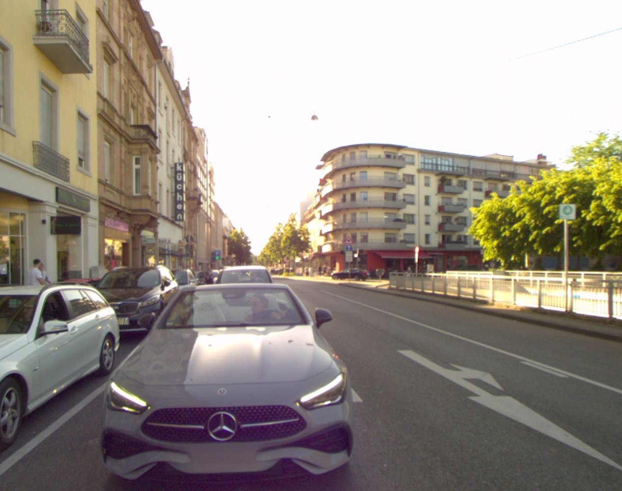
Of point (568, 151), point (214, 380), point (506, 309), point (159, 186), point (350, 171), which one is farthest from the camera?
point (350, 171)

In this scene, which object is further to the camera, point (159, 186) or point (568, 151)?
point (568, 151)

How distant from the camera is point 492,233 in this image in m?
34.6

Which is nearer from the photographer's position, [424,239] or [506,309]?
[506,309]

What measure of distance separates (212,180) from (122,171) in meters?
49.0

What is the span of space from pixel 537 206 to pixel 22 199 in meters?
30.3

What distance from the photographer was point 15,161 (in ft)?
38.5

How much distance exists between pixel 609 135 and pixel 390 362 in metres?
53.2

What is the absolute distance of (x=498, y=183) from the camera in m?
76.3

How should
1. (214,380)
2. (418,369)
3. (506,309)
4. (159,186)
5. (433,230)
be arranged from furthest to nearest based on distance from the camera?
(433,230) → (159,186) → (506,309) → (418,369) → (214,380)

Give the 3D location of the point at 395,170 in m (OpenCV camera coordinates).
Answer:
(11.11, -10.19, 64.77)

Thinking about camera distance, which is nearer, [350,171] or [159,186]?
[159,186]

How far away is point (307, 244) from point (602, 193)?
5586cm

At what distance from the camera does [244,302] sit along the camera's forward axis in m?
4.68

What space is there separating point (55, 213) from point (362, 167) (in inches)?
2056

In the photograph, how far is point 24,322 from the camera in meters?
4.96

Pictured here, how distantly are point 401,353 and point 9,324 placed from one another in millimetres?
6639

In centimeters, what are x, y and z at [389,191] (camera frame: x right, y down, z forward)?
(1028, -729, 6442)

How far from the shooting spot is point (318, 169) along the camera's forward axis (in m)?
76.4

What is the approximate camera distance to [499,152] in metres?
81.9

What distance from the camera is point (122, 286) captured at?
1092 centimetres

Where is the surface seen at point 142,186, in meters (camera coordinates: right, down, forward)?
(-9.13, -3.15, 23.13)

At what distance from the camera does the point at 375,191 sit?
207 feet
